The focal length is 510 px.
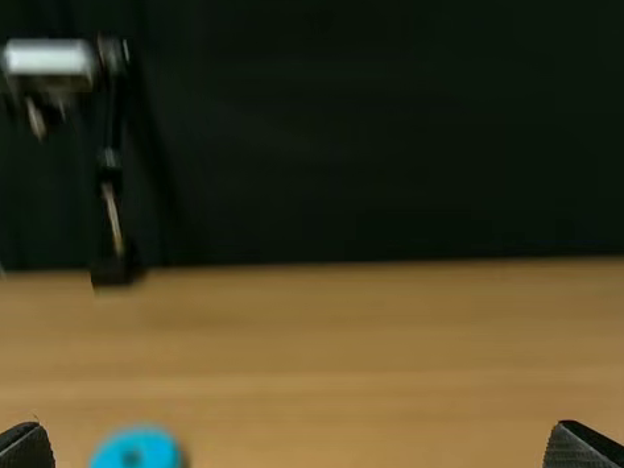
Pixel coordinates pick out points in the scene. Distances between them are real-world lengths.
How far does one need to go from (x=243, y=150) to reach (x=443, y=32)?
0.300m

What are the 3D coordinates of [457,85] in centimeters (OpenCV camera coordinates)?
(18.6, -19.2, 67.7)

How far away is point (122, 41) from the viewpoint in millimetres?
679

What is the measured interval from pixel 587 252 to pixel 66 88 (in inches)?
27.73

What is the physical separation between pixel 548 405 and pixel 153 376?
343 mm

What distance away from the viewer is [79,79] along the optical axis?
0.492 metres

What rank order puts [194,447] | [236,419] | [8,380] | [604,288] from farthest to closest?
1. [604,288]
2. [8,380]
3. [236,419]
4. [194,447]

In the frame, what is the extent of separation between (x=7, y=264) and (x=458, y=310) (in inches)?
26.35

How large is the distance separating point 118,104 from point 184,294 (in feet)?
0.890

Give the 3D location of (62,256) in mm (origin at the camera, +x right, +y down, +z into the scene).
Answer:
(-381, 34, 767)

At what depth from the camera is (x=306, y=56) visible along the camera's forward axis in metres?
0.675

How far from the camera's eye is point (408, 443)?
38.2 cm

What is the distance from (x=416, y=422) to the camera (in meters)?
0.403

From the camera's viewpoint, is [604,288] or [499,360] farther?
[604,288]

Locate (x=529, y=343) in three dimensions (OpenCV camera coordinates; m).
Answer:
(0.214, 0.108, 0.503)

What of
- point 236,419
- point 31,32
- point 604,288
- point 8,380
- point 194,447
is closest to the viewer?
point 194,447

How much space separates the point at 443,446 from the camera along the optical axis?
37.9cm

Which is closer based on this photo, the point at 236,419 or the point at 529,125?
the point at 236,419

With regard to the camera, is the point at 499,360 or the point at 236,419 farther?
the point at 499,360

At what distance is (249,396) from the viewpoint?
0.434 metres

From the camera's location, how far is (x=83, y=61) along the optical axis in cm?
48.5

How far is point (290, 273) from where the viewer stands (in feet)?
2.140

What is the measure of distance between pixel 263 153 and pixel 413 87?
0.218 m
